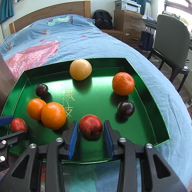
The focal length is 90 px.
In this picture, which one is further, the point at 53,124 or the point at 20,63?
the point at 20,63

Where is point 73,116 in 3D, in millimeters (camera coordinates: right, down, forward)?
(-37, 35, 148)

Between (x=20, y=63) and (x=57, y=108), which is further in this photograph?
(x=20, y=63)

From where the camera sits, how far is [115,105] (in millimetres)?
164

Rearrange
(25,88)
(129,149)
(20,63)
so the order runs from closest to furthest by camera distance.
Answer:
(129,149) → (25,88) → (20,63)

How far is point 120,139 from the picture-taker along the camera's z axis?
7.9 centimetres

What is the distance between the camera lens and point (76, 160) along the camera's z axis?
0.337 ft

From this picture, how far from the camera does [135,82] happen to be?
0.190 metres

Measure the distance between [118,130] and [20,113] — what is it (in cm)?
20.3

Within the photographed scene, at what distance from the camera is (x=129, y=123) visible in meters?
0.141

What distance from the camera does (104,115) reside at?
0.495 ft

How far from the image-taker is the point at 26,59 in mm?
295

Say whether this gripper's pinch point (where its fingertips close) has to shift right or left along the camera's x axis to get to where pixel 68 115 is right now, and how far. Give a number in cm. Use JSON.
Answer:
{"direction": "left", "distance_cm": 4.1}

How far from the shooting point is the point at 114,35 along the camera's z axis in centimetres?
123.0

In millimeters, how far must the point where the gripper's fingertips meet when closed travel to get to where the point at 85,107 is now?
41

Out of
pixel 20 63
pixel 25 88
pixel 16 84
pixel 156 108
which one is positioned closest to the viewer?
pixel 156 108

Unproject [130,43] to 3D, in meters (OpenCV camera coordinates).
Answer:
(0.640, -0.941, 1.359)

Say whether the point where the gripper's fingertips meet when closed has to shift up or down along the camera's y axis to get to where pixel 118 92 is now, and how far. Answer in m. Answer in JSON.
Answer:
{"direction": "up", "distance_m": 0.048}

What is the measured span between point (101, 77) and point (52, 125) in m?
0.152

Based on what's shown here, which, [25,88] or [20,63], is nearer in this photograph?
[25,88]

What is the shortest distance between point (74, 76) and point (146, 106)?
0.162m

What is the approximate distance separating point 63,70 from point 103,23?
1477 mm

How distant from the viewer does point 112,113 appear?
0.153 meters

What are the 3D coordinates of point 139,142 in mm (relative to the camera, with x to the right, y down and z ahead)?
(72, 73, 119)

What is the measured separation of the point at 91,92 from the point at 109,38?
1.735 feet

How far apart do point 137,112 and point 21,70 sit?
371 millimetres

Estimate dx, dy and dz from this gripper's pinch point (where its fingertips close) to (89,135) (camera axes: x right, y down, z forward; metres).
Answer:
(-0.002, 0.011, -0.015)
